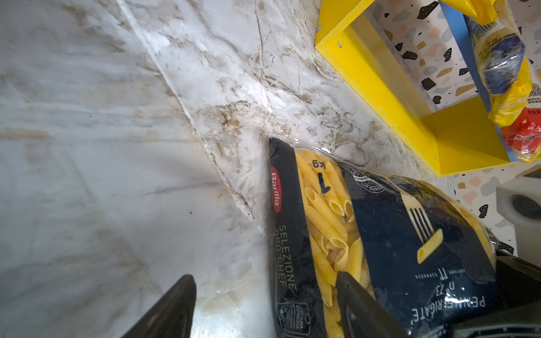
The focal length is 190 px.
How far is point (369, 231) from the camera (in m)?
0.150
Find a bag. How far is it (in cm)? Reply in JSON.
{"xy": [369, 223], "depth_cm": 15.3}
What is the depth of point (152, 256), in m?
0.131
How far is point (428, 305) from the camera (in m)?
0.137
